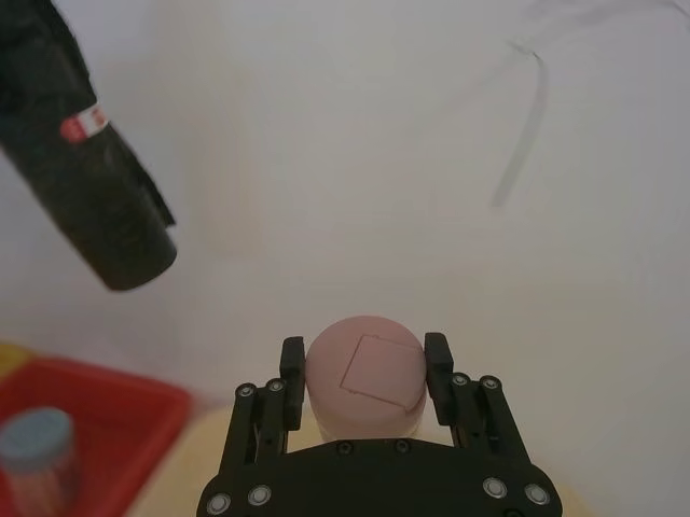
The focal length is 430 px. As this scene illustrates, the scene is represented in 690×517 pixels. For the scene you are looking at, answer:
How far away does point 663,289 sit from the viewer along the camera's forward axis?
11.07 inches

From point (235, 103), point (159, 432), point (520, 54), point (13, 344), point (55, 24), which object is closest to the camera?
point (55, 24)

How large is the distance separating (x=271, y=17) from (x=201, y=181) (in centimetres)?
13.4

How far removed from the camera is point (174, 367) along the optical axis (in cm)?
42.7

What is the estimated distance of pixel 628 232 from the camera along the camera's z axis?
10.67 inches

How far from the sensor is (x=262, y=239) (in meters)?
0.34

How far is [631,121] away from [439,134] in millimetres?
109

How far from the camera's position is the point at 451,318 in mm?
337

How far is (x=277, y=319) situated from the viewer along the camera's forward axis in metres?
0.38

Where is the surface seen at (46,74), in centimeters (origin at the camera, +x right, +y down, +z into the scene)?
(-12.3, -7.5, 17.2)

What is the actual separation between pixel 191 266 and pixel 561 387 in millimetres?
327

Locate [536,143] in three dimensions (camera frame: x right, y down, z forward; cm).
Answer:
(11.6, -7.1, 25.9)

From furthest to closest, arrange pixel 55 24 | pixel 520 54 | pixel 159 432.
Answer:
pixel 159 432 > pixel 520 54 > pixel 55 24

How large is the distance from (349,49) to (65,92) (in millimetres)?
156

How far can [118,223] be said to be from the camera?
204mm

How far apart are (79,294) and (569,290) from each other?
440 millimetres

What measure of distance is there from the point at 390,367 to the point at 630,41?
0.22m

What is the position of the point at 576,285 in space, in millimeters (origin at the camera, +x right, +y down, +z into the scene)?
(161, 19, 297)

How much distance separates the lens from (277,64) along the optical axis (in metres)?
0.27

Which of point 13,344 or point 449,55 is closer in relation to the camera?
point 449,55

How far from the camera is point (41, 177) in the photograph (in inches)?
7.32

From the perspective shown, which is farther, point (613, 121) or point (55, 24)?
point (613, 121)

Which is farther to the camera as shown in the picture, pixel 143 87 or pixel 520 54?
pixel 143 87
